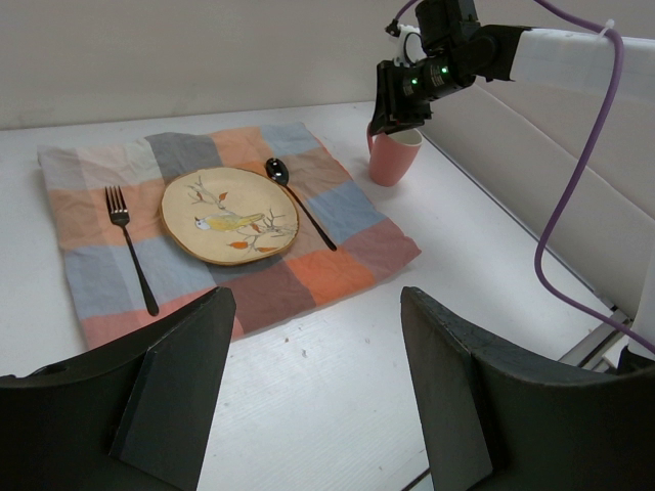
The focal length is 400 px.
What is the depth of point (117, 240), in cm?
51.0
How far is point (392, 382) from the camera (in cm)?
49.9
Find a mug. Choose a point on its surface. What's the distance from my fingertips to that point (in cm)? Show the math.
Where the fingertips would meet: pixel (314, 295), depth ~ 14.9 cm
Mug: pixel (394, 155), depth ~ 71.1 cm
Ahead = object depth - fingertip depth = 71.1 - 14.9 = 56.2 cm
Right of the fingertips ~ 12.0 cm
Down from the fingertips ~ -18.6 cm
Distance = sqrt(ahead**2 + right**2 + down**2) = sqrt(56.2**2 + 12.0**2 + (-18.6)**2) = 60.4 cm
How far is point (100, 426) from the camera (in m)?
0.064
